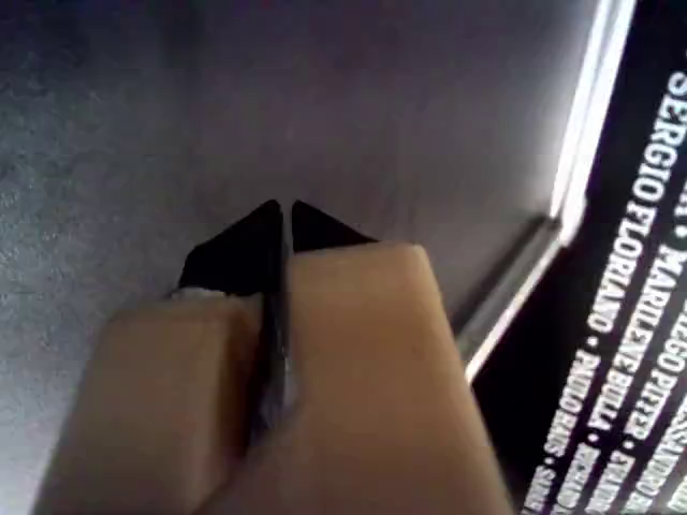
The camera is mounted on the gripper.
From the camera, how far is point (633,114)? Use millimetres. About 538 millimetres.
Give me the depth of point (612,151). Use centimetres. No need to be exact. About 57 centimetres.
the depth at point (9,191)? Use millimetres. About 173 millimetres.
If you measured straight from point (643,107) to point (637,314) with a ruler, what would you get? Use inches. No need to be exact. About 10 inches.
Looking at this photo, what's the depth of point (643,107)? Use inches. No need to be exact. About 21 inches.
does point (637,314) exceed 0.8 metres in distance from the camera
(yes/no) No.
